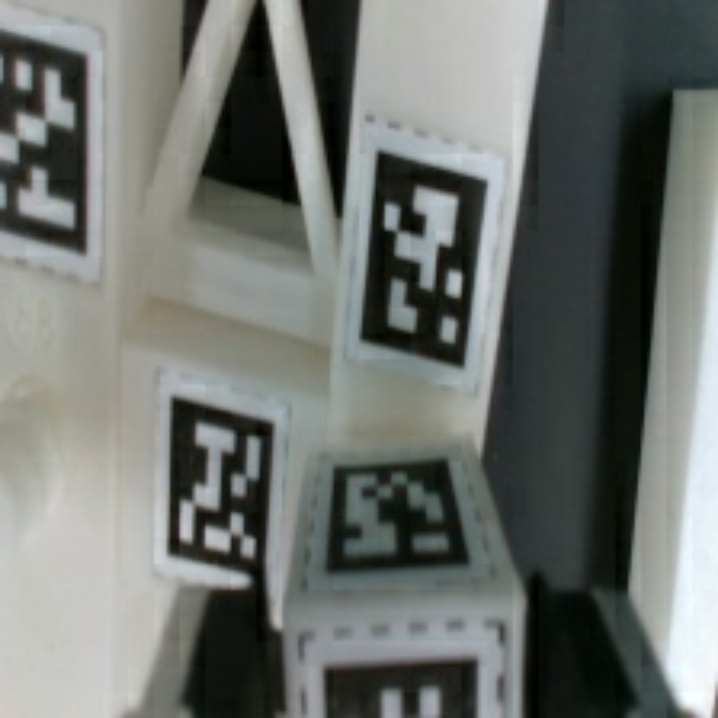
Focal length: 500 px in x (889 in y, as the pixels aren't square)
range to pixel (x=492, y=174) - 8.7 cm.
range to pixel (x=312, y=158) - 9.6 cm.
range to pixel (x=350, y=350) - 9.4 cm.
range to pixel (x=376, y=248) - 9.0 cm.
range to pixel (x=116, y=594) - 10.6 cm.
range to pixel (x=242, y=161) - 18.6 cm.
